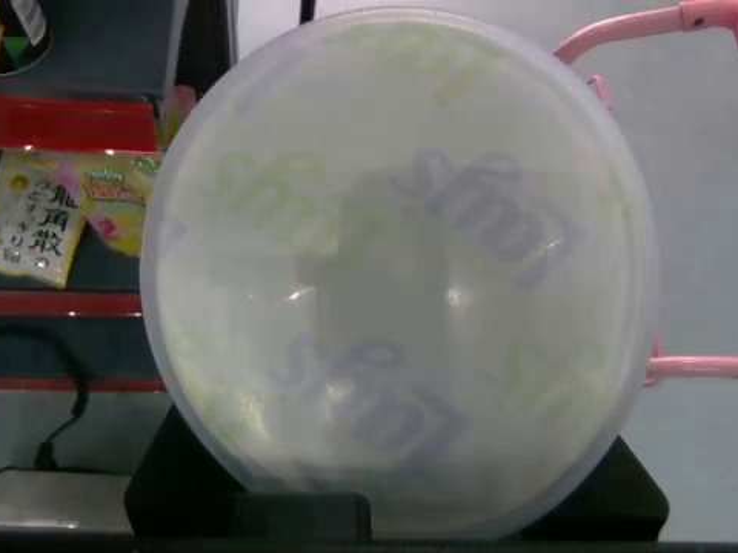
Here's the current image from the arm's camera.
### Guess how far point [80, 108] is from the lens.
0.33 m

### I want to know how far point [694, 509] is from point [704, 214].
0.92 m

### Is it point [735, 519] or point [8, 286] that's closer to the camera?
point [8, 286]

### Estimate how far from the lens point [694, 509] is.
1.31 m

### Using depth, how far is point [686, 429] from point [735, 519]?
0.23 m

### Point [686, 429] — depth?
1.37 m

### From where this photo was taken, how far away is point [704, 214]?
1.72 m

